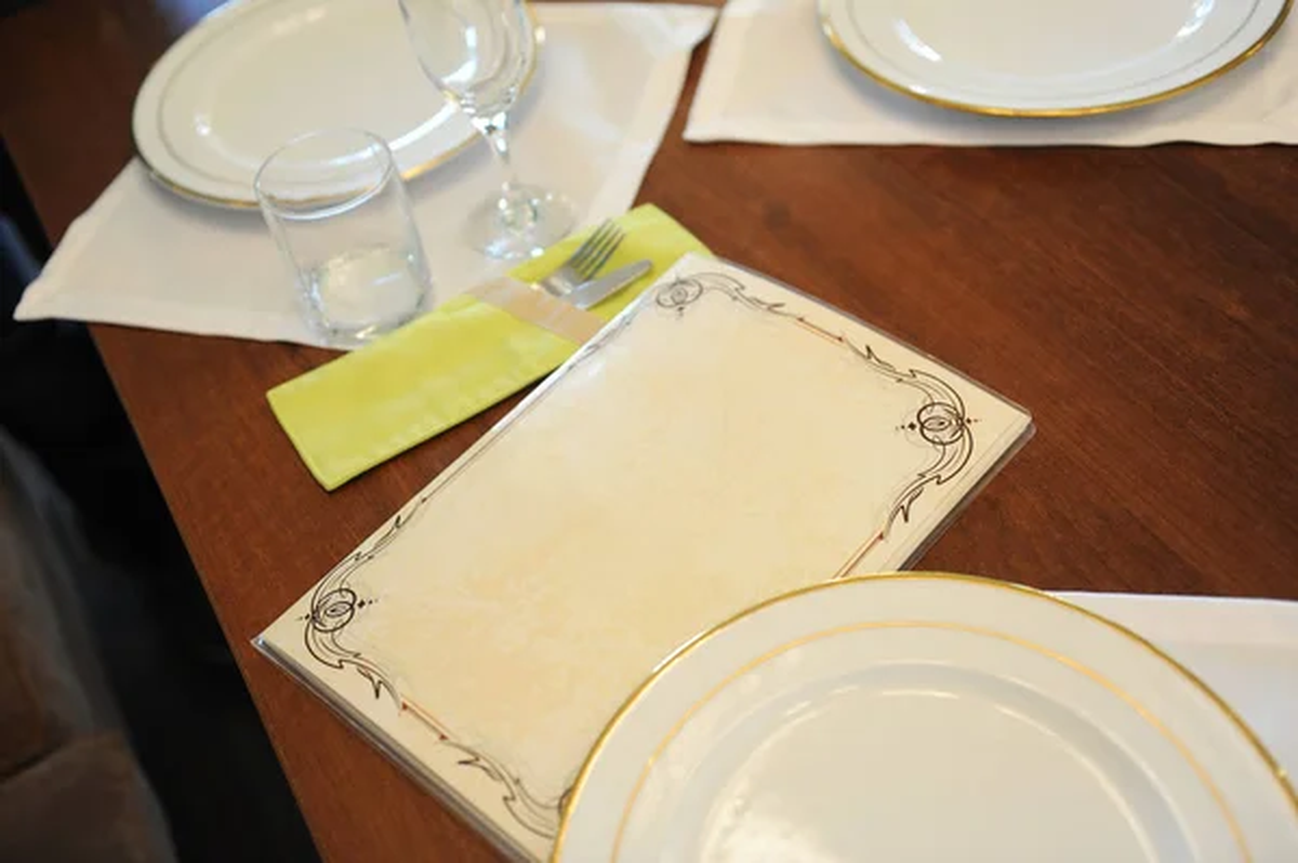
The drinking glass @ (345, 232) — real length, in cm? 10cm.
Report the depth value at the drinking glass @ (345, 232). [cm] 90cm.
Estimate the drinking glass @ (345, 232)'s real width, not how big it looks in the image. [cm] 6cm.
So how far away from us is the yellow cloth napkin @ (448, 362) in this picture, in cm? 86cm.
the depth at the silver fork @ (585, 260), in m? 0.89m.
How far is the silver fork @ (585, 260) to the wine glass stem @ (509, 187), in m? 0.08m.
